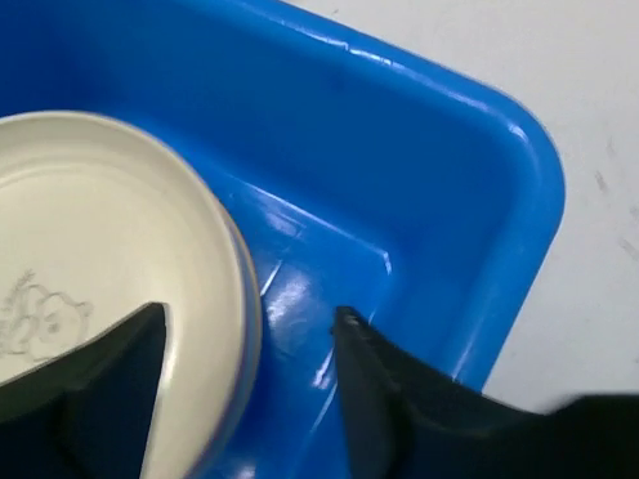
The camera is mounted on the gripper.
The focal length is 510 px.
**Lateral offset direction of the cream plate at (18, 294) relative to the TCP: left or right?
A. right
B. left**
B

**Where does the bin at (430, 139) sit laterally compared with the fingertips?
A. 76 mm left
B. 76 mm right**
B

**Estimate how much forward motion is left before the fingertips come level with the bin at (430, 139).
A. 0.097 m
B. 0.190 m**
A

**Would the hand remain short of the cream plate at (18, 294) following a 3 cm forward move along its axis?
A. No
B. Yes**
B

